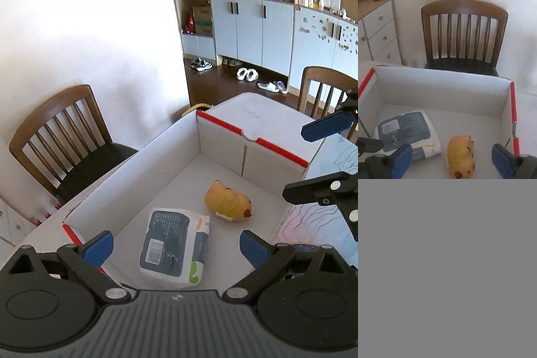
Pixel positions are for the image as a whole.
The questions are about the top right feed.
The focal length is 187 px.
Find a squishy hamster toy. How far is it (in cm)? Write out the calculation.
Position in the image: (460, 159)
Endpoints: (446, 158), (473, 157)
Size in pixels = sqrt((473 - 446)^2 + (158 - 157)^2) = 27 px
Real size ≈ 4.6 cm
Distance from the camera = focal length * real size / size in pixels = 187 * 4.6 / 27 = 31.9 cm
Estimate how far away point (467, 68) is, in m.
1.059
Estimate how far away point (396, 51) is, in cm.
121.4
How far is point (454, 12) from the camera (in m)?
0.907
